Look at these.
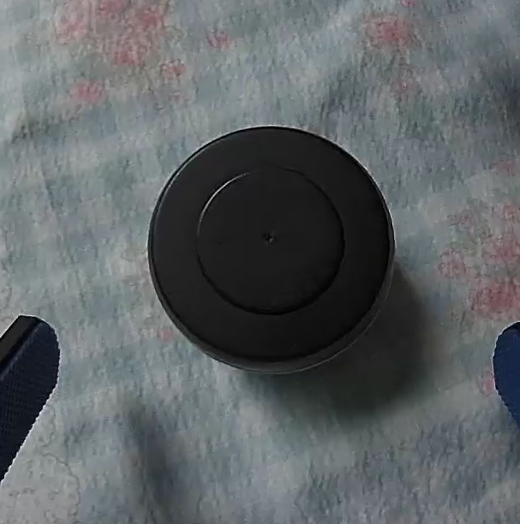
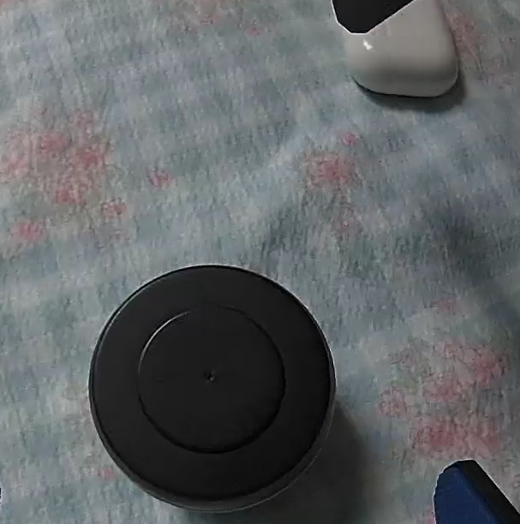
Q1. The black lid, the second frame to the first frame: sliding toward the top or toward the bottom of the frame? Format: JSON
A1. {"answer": "toward the top"}

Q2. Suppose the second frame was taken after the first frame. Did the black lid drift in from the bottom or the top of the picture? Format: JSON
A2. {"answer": "the top"}

